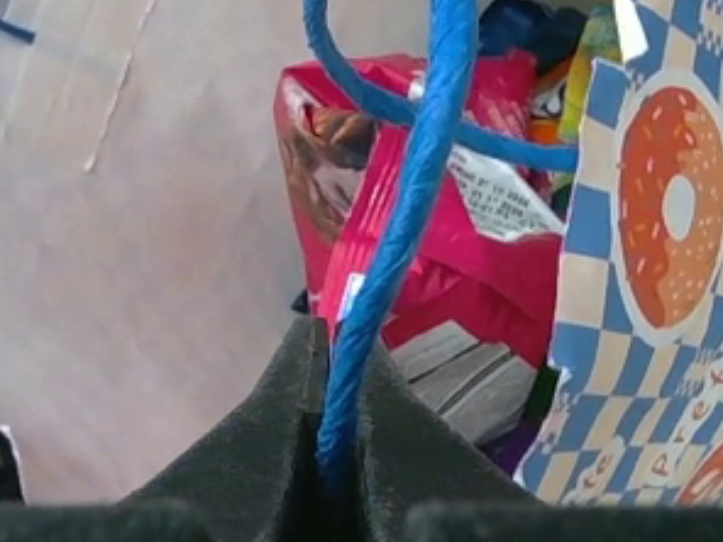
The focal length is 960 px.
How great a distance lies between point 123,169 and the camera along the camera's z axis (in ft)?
1.068

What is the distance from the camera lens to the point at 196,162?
0.332 meters

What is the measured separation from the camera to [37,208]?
318 mm

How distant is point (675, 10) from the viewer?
184 mm

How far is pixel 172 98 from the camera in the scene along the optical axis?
0.325 meters

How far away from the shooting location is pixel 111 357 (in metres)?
0.335

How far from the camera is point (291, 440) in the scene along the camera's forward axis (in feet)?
0.310

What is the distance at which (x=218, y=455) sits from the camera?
0.091 meters

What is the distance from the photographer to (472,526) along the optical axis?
0.035 m
